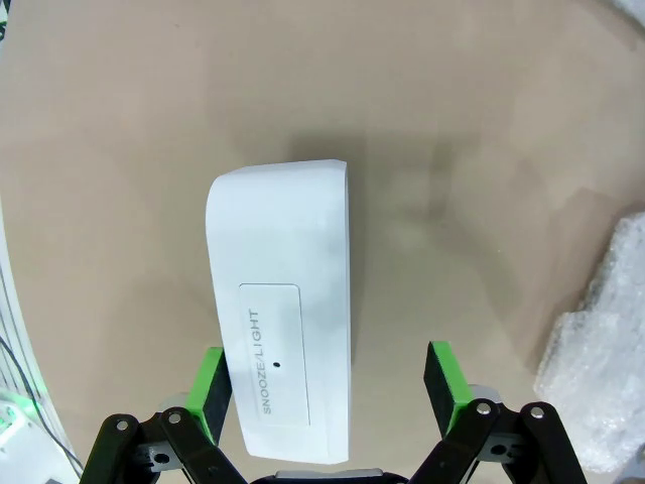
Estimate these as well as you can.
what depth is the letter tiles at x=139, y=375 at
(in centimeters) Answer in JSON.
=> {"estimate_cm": null}
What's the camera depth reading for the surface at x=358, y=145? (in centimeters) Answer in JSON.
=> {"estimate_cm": 17.6}
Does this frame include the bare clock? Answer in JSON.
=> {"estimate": true}
